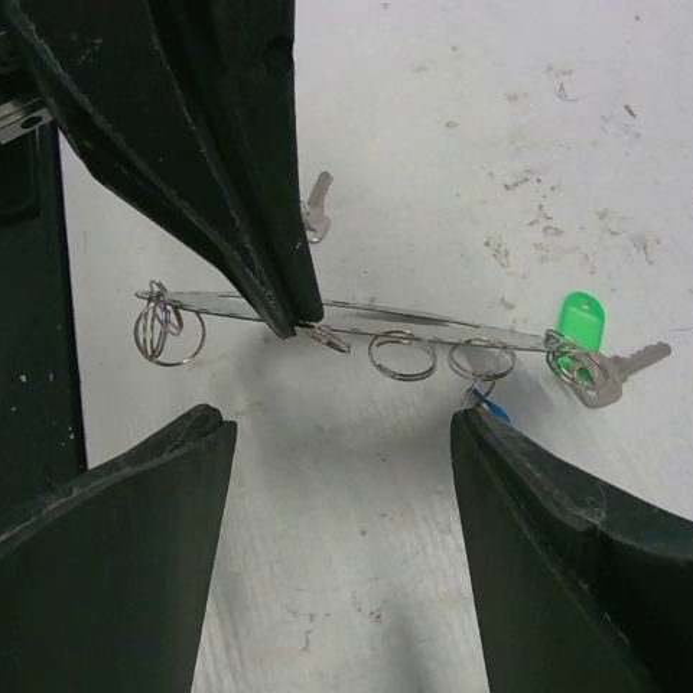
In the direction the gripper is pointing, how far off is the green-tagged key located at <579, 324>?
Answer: I'd say 12.2 centimeters.
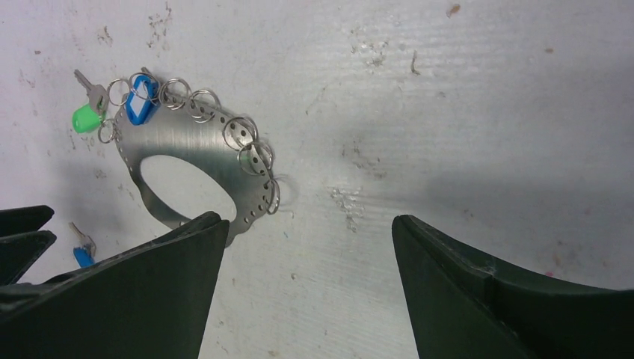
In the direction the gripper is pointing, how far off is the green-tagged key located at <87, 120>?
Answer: I'd say 16.2 centimeters.
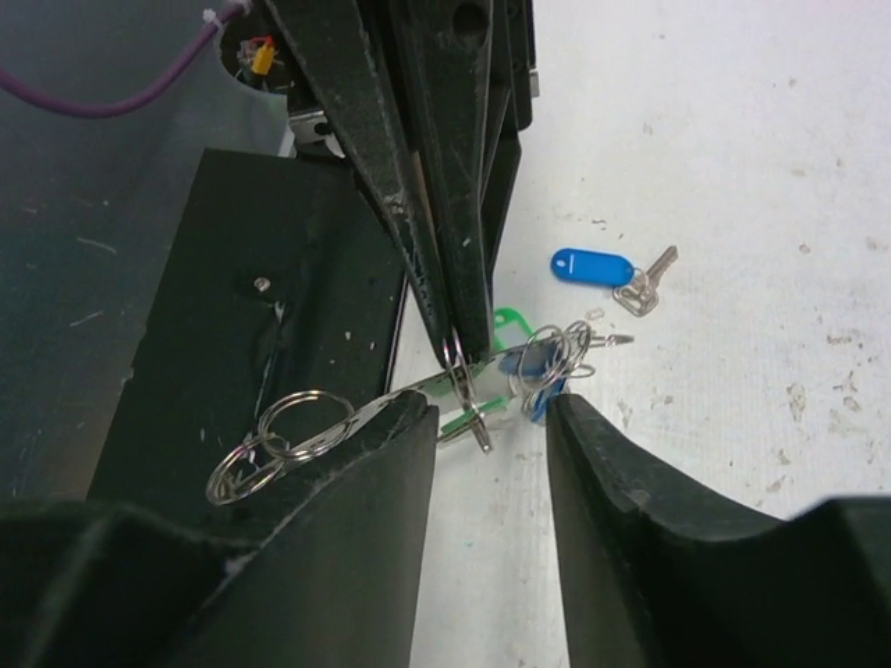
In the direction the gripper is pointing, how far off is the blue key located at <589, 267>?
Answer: I'd say 17.7 centimeters.
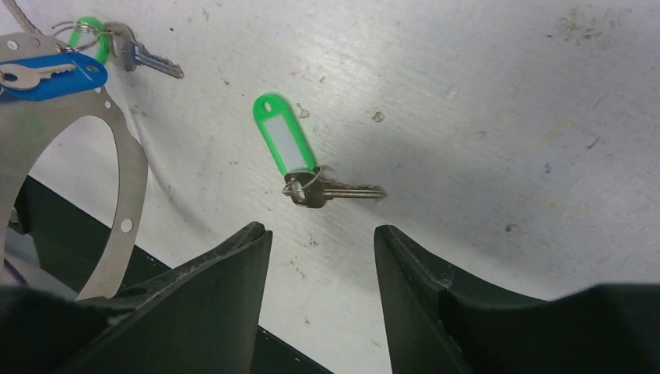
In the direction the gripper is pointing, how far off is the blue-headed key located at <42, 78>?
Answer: I'd say 4.9 centimeters.
